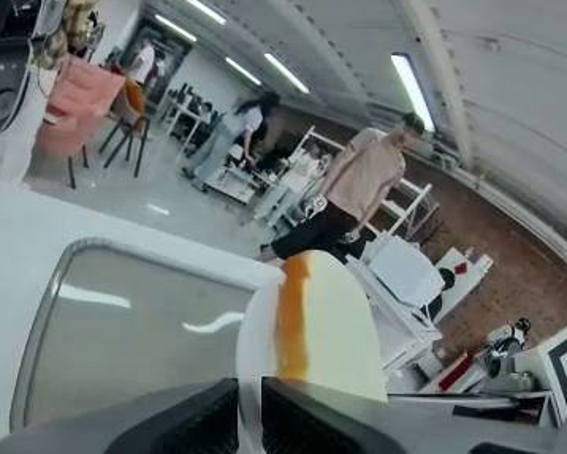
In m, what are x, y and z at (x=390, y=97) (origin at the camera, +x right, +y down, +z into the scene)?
(1.792, -2.165, 3.713)

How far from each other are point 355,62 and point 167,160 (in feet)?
10.75

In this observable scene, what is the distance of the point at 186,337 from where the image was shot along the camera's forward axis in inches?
8.79

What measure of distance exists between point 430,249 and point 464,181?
3.738 feet

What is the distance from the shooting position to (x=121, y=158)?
2350mm

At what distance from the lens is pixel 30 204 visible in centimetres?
20.7

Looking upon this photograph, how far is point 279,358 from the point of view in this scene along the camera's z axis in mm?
109

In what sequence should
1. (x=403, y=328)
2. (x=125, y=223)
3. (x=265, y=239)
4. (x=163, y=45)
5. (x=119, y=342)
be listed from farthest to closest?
1. (x=163, y=45)
2. (x=265, y=239)
3. (x=403, y=328)
4. (x=125, y=223)
5. (x=119, y=342)

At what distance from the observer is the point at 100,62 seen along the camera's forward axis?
146.97 inches

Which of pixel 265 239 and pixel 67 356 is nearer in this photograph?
pixel 67 356

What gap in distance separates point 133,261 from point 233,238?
7.895ft

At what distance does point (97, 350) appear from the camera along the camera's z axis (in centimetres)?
14.5

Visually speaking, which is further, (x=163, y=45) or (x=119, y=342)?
(x=163, y=45)

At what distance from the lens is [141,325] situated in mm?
198

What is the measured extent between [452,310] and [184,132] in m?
6.12

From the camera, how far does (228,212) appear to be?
10.570 ft

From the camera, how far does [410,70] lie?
85.24 inches

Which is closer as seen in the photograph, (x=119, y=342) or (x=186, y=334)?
(x=119, y=342)

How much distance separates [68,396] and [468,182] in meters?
4.28

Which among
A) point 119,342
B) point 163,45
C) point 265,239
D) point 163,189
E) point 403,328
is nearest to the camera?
point 119,342

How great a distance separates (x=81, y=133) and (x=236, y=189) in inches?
98.66

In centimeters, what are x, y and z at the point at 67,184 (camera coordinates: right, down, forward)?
(-160.7, -37.8, 139.0)

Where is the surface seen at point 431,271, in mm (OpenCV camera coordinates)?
(767, 210, 1146)
